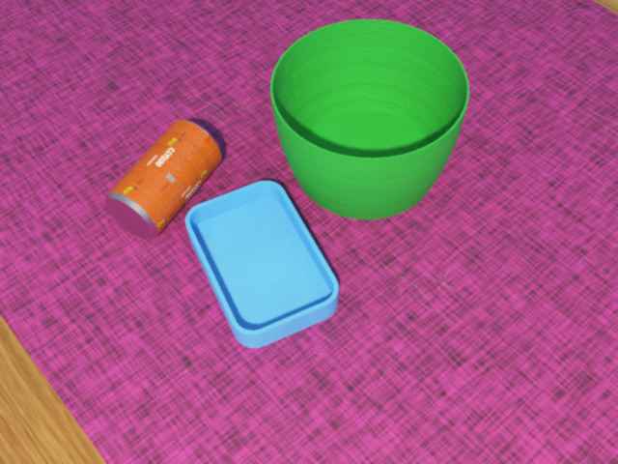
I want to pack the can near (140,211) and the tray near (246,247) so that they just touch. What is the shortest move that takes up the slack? 1.2 cm
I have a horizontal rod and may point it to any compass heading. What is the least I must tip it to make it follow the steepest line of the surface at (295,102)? 79°
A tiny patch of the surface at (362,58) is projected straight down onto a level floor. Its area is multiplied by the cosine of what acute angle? 83°
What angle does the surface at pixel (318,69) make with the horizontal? 83°
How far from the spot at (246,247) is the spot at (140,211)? 11.4 cm
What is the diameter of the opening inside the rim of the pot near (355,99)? 19.2 cm
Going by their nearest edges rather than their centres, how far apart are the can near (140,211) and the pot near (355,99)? 6.7 cm
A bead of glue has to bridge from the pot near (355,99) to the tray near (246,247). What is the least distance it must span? 1.9 cm
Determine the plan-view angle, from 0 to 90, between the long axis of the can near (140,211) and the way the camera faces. 33°
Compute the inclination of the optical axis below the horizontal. 55°
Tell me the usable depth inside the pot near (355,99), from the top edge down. 11.7 cm
